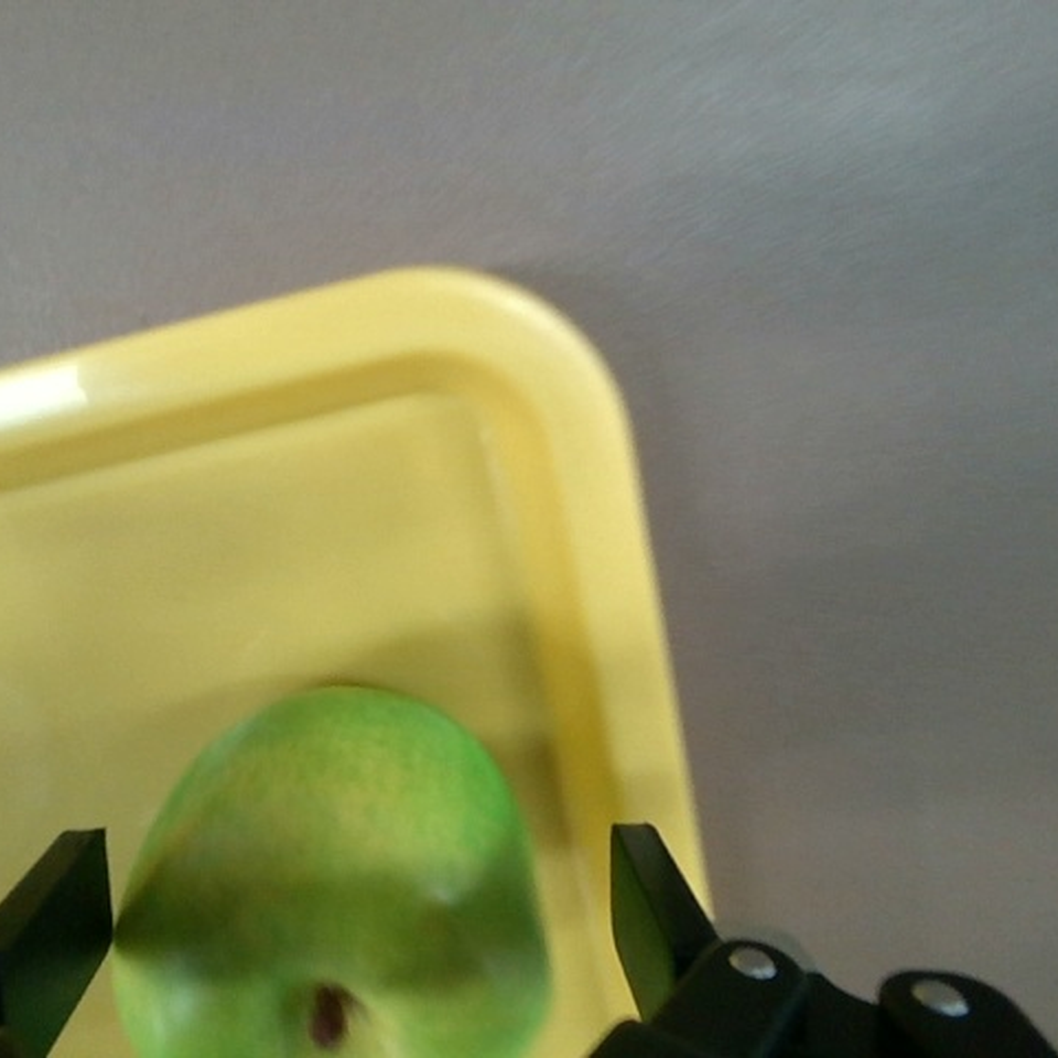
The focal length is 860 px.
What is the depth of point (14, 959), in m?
0.114
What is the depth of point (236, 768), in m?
0.146
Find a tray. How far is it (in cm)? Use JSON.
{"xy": [589, 441], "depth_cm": 14.7}
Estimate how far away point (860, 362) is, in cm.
17.3
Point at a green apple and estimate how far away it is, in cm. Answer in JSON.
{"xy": [333, 882], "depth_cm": 13.0}
